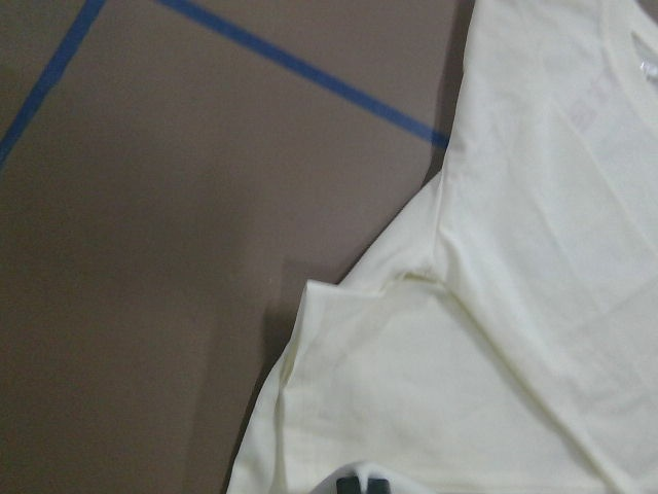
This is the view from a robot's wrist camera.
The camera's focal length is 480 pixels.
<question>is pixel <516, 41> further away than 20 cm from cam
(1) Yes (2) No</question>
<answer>1</answer>
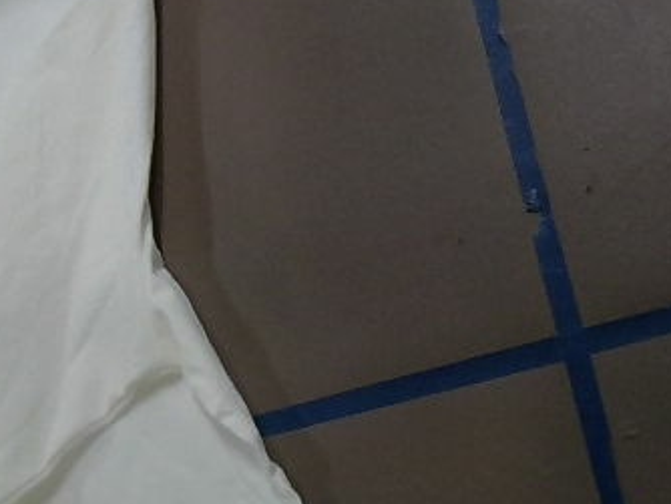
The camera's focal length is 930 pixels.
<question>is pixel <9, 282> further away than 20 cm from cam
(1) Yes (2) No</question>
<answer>1</answer>
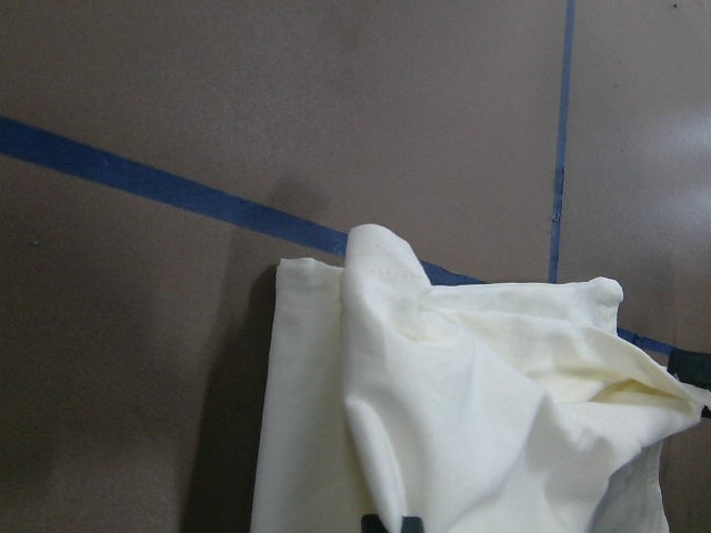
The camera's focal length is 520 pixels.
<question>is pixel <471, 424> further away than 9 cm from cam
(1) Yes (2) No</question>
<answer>1</answer>
